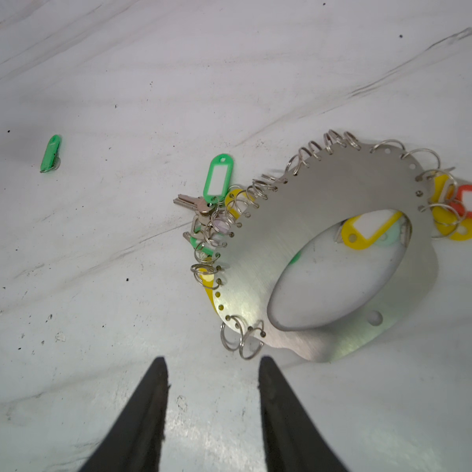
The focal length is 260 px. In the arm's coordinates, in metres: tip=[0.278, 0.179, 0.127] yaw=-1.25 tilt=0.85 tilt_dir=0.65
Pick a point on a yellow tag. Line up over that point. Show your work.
Yellow tag: pixel (373, 223)
Where the gripper would land: (259, 343)
Offset right in the picture: about 0.088 m
Offset up in the picture: about 0.077 m
Picture right, in the arm's axes = (cos(yaw), sin(yaw)) = (cos(-1.25), sin(-1.25)) = (0.315, -0.949)
Picture up, in the arm's axes = (-sin(yaw), cos(yaw)) = (0.949, 0.315)
Move = offset right * picture right + offset up * picture up = 0.088 * (0.315, -0.949) + 0.077 * (0.949, 0.315) = (0.101, -0.059) m
Goal = tip + move = (0.278, 0.179) + (0.101, -0.059) = (0.379, 0.120) m
Length of the move = sqrt(0.101^2 + (-0.059)^2) = 0.117 m
Lined up already (within 0.02 m)? 0.117 >= 0.02, so no
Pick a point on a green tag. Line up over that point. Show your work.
Green tag: pixel (221, 166)
Where the gripper would land: (259, 343)
Offset right in the picture: about -0.026 m
Offset up in the picture: about 0.141 m
Picture right, in the arm's axes = (cos(yaw), sin(yaw)) = (cos(-1.25), sin(-1.25)) = (0.315, -0.949)
Picture up, in the arm's axes = (-sin(yaw), cos(yaw)) = (0.949, 0.315)
Move = offset right * picture right + offset up * picture up = -0.026 * (0.315, -0.949) + 0.141 * (0.949, 0.315) = (0.126, 0.069) m
Goal = tip + move = (0.278, 0.179) + (0.126, 0.069) = (0.404, 0.248) m
Length of the move = sqrt(0.126^2 + 0.069^2) = 0.144 m
Lined up already (within 0.02 m)? 0.144 >= 0.02, so no
